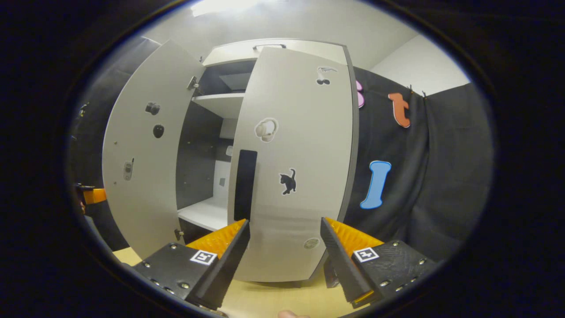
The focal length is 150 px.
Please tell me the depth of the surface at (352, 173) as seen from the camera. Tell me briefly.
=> 26.3 cm or so.
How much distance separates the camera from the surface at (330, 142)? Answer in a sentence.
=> I'd estimate 25.8 cm.
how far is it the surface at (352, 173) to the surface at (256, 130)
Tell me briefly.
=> Around 21.2 cm, point to point.
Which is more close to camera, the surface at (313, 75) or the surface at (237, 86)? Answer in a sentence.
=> The closer one is the surface at (313, 75).
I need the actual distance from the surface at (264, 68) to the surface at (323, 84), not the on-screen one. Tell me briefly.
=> About 13.6 cm apart.
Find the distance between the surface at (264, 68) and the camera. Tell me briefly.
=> 24.4 cm or so.
